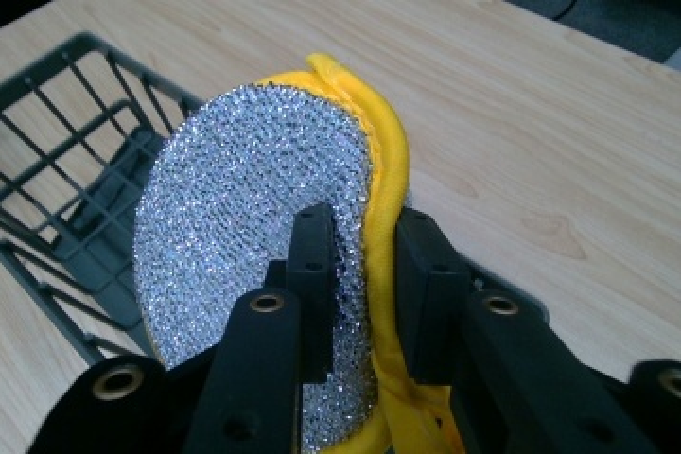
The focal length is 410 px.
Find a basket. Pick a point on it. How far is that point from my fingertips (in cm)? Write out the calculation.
Where the fingertips would meet: at (359, 250), depth ≈ 11.2 cm
Basket: at (86, 144), depth ≈ 22.3 cm
Forward = object depth − fingertip depth = 22.3 − 11.2 = 11.1 cm
Right of the fingertips ≈ -14.0 cm
Down from the fingertips ≈ -5.1 cm
Total distance = √(forward² + right² + down²) = √(11.1² + (-14.0)² + (-5.1)²) = 18.6 cm
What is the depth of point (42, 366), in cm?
22.1
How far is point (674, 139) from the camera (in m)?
0.257
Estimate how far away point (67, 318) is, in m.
0.133
